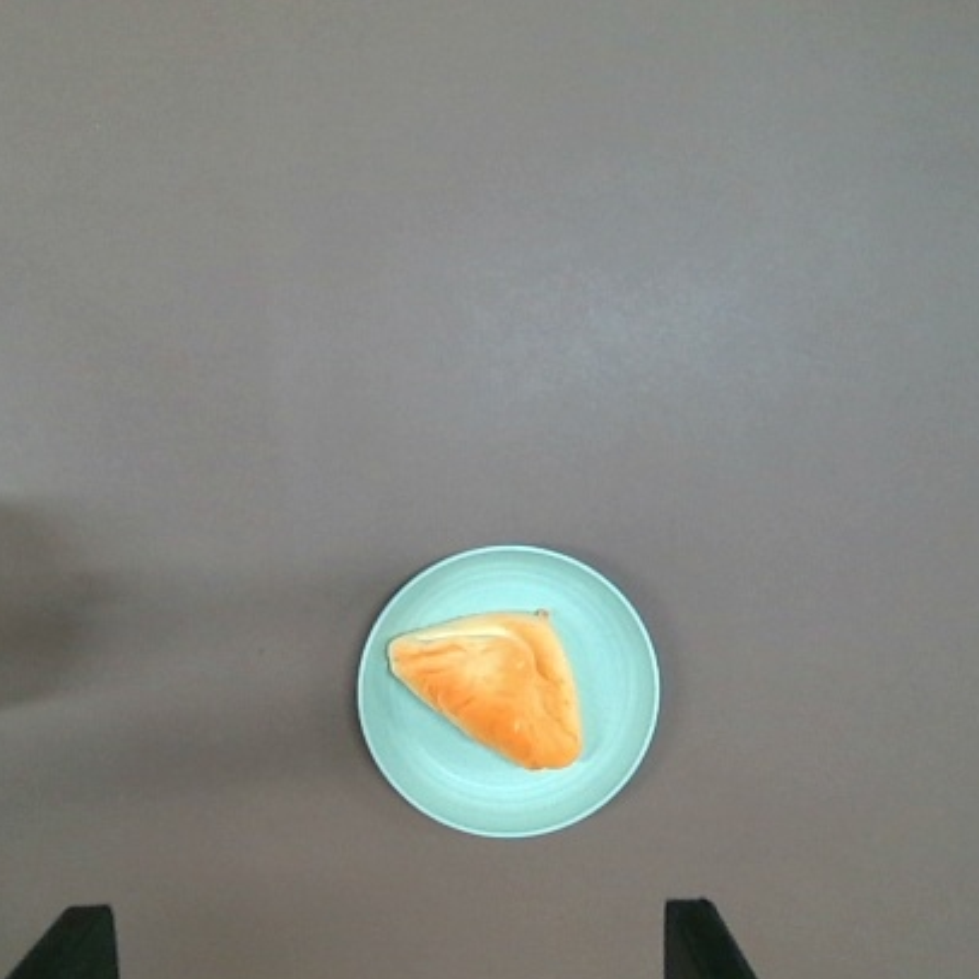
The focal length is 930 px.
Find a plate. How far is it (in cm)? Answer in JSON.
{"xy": [472, 790], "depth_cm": 63.3}
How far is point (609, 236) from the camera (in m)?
0.591
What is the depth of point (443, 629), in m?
0.613
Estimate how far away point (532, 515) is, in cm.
61.6
